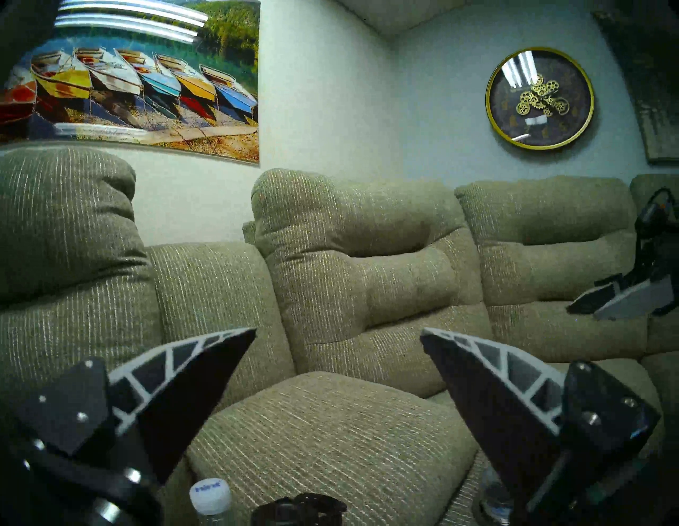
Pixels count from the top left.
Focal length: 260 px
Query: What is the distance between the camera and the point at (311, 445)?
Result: Seen from the camera, the point at (311, 445) lies at a depth of 29.4 centimetres.
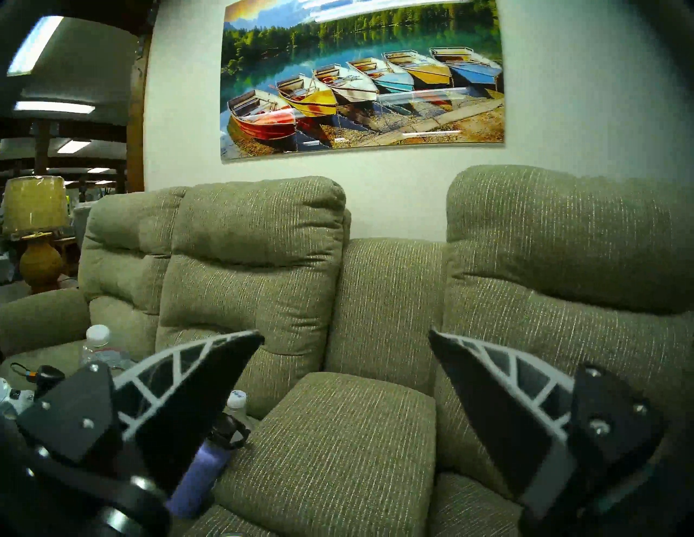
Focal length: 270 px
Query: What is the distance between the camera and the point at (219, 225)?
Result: Seen from the camera, the point at (219, 225) lies at a depth of 73.5 centimetres.
